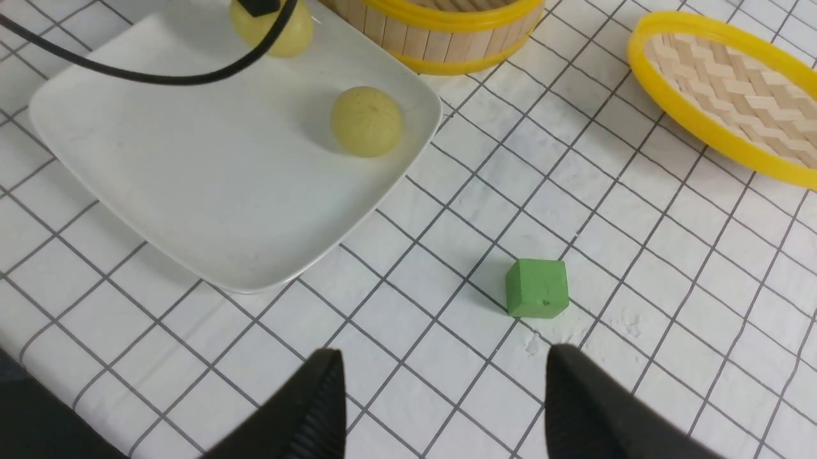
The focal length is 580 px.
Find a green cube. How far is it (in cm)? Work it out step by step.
Position in the image: (537, 276)
Opposite edges: (506, 288), (567, 288)
Size in the image = 567 − 506 = 61 px
Real size ≈ 4.3 cm
Depth = focal length × real size ÷ size in the image = 580 × 4.3 ÷ 61 = 40.9 cm
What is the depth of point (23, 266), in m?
0.387
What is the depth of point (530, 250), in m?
0.452
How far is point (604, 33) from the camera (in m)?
0.565
